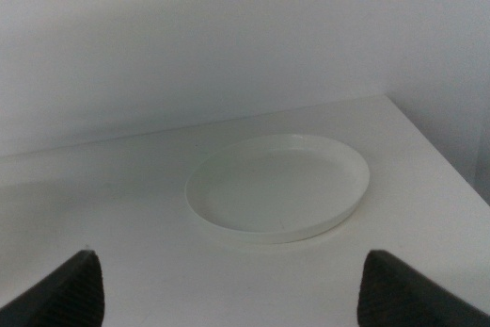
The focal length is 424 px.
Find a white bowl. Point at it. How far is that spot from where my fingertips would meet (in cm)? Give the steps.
Where the fingertips would meet: at (228, 286), depth ≈ 11.9 cm
White bowl: at (279, 186), depth ≈ 44.9 cm
Ahead = object depth - fingertip depth = 44.9 - 11.9 = 33.0 cm
Right of the fingertips ≈ 7.4 cm
Down from the fingertips ≈ -1.6 cm
Distance = sqrt(ahead^2 + right^2 + down^2) = sqrt(33.0^2 + 7.4^2 + (-1.6)^2) = 33.9 cm
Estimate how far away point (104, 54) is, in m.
0.581
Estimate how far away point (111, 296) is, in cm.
36.1
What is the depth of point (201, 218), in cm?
40.2
